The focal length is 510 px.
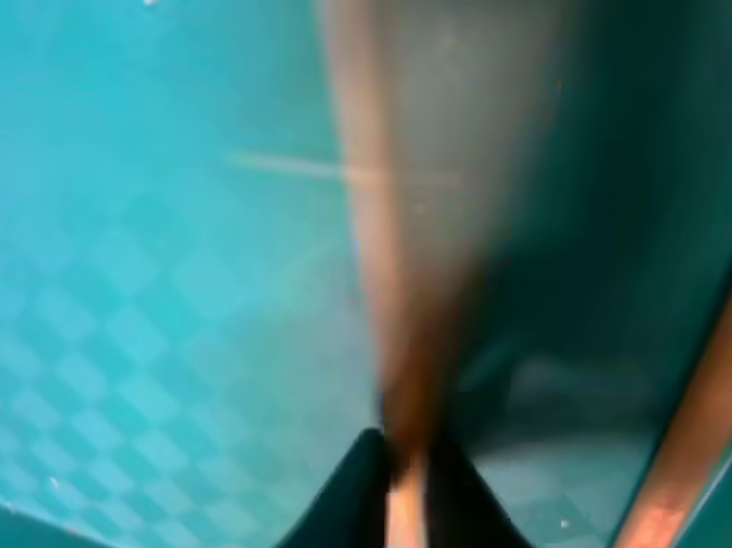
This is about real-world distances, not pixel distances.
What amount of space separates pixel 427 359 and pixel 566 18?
0.181 ft

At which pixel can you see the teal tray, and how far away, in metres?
(92, 225), 0.097 metres

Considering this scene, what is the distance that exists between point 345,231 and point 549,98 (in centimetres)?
3.5

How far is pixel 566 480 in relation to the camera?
94 mm

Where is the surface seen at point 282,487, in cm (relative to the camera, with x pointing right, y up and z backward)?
(-1.9, -4.9, -12.0)

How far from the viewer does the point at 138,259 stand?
0.319 ft

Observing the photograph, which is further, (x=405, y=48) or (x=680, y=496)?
(x=680, y=496)

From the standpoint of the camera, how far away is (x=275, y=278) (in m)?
0.089

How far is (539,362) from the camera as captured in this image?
8.2 cm

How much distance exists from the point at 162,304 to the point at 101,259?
0.045 feet

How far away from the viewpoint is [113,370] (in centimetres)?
11.7

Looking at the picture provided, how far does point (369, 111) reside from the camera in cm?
7.0

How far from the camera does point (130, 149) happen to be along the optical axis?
0.086m

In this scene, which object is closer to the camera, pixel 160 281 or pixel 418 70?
pixel 418 70

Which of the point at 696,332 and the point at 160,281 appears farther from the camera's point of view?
the point at 160,281

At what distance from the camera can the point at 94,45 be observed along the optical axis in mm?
79

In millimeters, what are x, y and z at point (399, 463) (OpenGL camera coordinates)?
(7, -38, -102)

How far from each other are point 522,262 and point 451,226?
12 mm
